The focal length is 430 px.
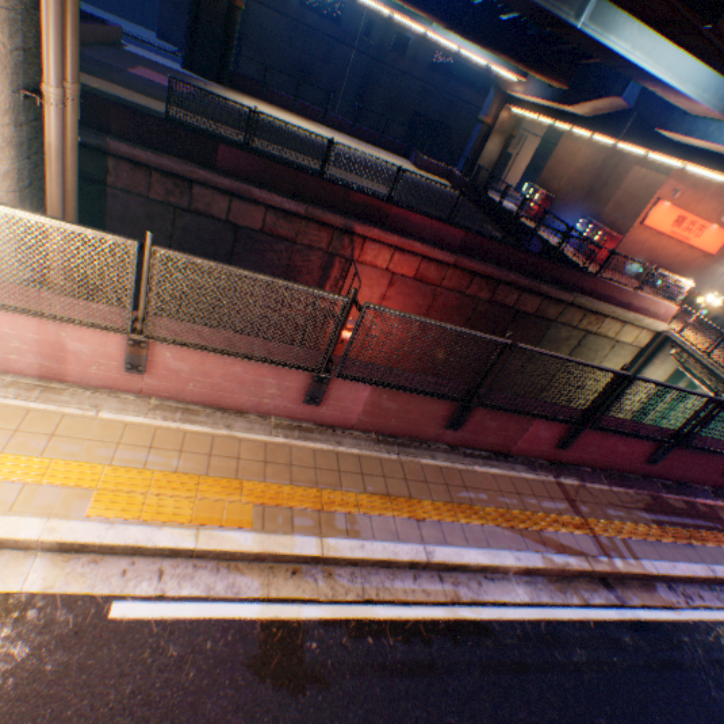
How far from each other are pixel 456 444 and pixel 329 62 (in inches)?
1725

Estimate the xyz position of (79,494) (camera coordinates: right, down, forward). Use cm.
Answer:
(-292, 138, 450)

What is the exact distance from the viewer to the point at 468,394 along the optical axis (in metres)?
6.45

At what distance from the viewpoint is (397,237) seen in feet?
52.3

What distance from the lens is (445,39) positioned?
89.1ft

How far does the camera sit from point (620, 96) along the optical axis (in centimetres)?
2115

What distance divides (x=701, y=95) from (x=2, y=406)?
844 inches

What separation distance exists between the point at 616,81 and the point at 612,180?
8.66 meters

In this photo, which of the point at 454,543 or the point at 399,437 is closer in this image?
the point at 454,543

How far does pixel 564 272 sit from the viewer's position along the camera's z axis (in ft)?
60.2

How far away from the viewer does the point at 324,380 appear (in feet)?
19.8

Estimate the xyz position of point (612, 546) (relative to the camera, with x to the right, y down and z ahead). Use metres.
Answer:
(4.01, 2.95, 6.81)

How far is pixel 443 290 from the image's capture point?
17.8 metres

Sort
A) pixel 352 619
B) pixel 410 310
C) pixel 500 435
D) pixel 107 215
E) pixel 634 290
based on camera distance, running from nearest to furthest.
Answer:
pixel 352 619 < pixel 500 435 < pixel 107 215 < pixel 410 310 < pixel 634 290

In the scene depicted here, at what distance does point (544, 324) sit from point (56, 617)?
19667 millimetres

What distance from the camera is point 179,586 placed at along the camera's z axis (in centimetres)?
431

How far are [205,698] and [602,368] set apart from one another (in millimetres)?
6367

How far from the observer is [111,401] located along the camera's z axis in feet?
18.2

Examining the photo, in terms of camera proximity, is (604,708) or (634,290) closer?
(604,708)

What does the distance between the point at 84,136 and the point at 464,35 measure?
20.0 meters

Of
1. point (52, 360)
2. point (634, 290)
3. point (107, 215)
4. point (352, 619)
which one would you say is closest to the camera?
point (352, 619)

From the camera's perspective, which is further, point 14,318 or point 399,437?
point 399,437

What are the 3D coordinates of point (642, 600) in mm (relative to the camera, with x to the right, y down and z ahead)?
(4211, 3582, 6383)
